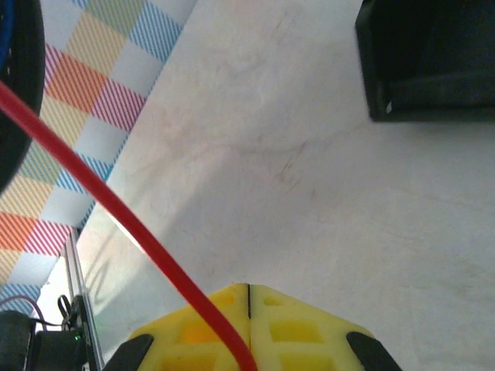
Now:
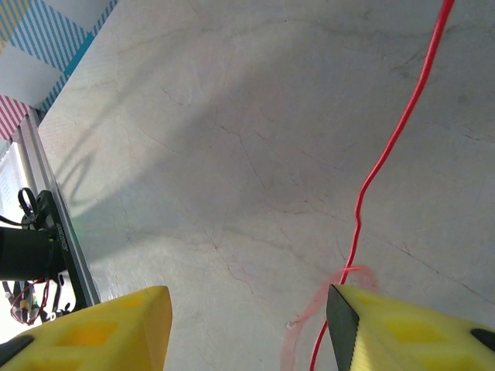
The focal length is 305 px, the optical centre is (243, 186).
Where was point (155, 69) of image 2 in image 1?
[146, 190]
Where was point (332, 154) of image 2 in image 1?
[245, 244]
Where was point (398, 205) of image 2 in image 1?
[283, 279]
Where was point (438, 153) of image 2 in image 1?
[303, 235]
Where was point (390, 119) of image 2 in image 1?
[276, 213]
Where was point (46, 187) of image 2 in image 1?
[79, 292]
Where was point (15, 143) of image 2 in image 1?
[61, 257]
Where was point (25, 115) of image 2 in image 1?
[69, 234]
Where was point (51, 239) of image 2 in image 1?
[78, 337]
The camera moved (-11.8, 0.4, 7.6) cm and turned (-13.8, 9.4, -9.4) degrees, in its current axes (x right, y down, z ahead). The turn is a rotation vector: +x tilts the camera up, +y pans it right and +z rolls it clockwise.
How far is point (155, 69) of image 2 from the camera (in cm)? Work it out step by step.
Same point in image 1: (146, 190)
Lens distortion: small
With the camera's turn undone = (146, 190) rotated by (13.8, -9.4, 9.4) degrees = (90, 91)
Shift in x = 90 - 155 = -65 px
Pixels from centre = 90 - 243 = -153 px
Depth = (focal length · move right - pixels from centre · move ahead) / shift = (305 · (-11.8) - (-153) · 7.6) / (-65) = (-3599 - (-1162.8)) / (-65) = -2436.2 / (-65) = 37.5 cm
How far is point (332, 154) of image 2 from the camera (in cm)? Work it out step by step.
Same point in image 1: (245, 244)
Lens distortion: small
With the camera's turn undone = (245, 244) rotated by (13.8, -9.4, 9.4) degrees = (191, 166)
Shift in x = 191 - 332 = -141 px
Pixels from centre = 191 - 243 = -52 px
Depth = (focal length · move right - pixels from centre · move ahead) / shift = (305 · (-11.8) - (-52) · 7.6) / (-141) = (-3599 - (-395.2)) / (-141) = -3203.8 / (-141) = 22.7 cm
